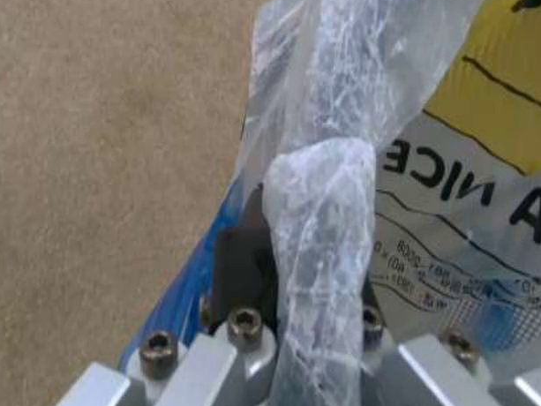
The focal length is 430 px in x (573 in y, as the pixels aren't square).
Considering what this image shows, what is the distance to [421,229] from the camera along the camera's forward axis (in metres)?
0.220

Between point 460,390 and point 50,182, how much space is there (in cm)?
42.8

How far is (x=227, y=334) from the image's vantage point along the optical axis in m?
0.099

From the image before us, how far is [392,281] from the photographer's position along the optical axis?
9.94 inches

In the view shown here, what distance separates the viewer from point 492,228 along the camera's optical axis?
0.206 meters

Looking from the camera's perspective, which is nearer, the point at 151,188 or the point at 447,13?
the point at 447,13

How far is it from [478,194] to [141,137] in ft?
1.172

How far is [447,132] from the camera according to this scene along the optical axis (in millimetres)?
185

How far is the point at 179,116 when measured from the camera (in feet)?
1.595

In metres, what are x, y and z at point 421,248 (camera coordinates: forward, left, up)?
(0.227, -0.078, -0.018)

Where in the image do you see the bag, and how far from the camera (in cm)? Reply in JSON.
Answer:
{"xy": [522, 122], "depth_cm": 17.1}

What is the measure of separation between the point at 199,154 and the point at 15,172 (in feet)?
0.618

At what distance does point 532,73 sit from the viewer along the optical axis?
159 millimetres

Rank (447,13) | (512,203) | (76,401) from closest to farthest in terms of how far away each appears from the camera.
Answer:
(76,401) → (447,13) → (512,203)

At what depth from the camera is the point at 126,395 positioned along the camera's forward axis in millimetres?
78

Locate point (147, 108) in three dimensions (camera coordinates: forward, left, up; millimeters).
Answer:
(479, 137, 80)

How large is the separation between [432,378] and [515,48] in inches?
4.50

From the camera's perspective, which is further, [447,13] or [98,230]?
[98,230]
